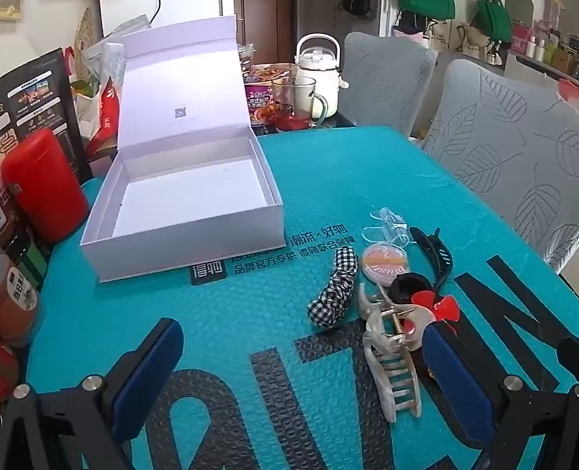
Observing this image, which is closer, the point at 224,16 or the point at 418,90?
the point at 224,16

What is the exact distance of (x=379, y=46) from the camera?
792 mm

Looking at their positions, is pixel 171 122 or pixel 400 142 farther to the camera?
pixel 400 142

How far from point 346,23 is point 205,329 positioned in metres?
2.812

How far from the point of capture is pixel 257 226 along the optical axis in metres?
0.291

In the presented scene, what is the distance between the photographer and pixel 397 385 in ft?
0.622

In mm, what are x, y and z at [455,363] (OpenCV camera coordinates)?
(50, 39, 72)

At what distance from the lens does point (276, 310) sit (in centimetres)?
25.9

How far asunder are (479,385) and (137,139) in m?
0.489

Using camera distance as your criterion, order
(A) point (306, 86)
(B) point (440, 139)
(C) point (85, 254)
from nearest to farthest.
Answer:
(C) point (85, 254)
(A) point (306, 86)
(B) point (440, 139)

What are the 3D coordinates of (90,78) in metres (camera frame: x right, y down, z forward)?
(-0.493, -0.384, 0.513)

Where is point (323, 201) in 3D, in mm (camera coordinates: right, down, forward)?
(45, -43, 377)

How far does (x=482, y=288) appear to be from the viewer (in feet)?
0.864

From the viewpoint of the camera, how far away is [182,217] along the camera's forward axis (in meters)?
0.356

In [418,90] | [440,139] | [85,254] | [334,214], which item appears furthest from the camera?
[418,90]

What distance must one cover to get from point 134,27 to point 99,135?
0.310 meters

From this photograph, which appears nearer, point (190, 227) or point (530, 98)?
point (190, 227)

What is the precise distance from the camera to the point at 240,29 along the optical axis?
3070 millimetres

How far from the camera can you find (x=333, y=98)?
0.596 meters

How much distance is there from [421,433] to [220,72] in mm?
568

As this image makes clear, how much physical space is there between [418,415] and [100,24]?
1.327 meters

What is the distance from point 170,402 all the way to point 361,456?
0.501ft

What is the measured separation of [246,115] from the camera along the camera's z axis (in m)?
0.436
